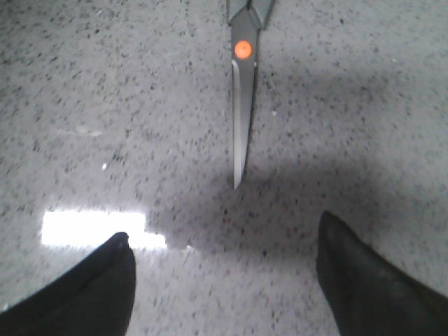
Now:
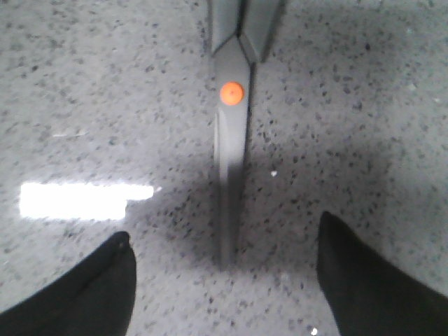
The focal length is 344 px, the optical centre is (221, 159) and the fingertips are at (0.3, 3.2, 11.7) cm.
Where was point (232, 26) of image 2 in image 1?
[244, 1]
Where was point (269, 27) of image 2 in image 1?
[270, 3]
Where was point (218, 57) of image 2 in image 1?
[233, 24]
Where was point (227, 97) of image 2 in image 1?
[240, 51]
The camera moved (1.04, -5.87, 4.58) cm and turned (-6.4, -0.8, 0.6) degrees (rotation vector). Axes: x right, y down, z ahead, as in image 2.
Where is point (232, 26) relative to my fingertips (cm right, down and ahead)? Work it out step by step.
Match in image 1: (244, 1)
Lens distortion: small
With the camera's turn undone = (244, 1) rotated by (6.4, 0.8, -0.6) degrees = (248, -49)
Parallax in y = -49 - 26 = -75 px
Pixels from centre = -49 - 159 = -208 px
Depth = (focal length × move down - pixels from centre × move ahead) / parallax = (344 × (-5.87) - (-208) × 4.58) / (-75) = (-2019.28 - (-952.64)) / (-75) = -1066.64 / (-75) = 14.2 cm
Right of the camera = (x - centre x) × depth / focal length = (232 - 221) × 14.2 / 344 = 0.5 cm
Down from the camera = (y - centre y) × depth / focal length = (26 - 159) × 14.2 / 344 = -5.5 cm
Offset = (right, down, depth) - fingertips = (0.5, -5.5, 14.2) - (0.3, 3.2, 11.7) = (0.2, -8.7, 2.5) cm
If I closed now, would that point be between the fingertips? no
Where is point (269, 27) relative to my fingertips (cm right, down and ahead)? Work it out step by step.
Match in image 1: (270, 3)
Lens distortion: small
With the camera's turn undone = (270, 3) rotated by (6.4, 0.8, -0.6) degrees = (276, -47)
Parallax in y = -47 - 27 = -74 px
Pixels from centre = -47 - 159 = -206 px
Depth = (focal length × move down - pixels from centre × move ahead) / parallax = (344 × (-5.87) - (-206) × 4.58) / (-74) = (-2019.28 - (-943.48)) / (-74) = -1075.8 / (-74) = 14.5 cm
Right of the camera = (x - centre x) × depth / focal length = (269 - 221) × 14.5 / 344 = 2.0 cm
Down from the camera = (y - centre y) × depth / focal length = (27 - 159) × 14.5 / 344 = -5.6 cm
Offset = (right, down, depth) - fingertips = (2.0, -5.6, 14.5) - (0.3, 3.2, 11.7) = (1.7, -8.8, 2.8) cm
If I closed now, would that point be between the fingertips? no
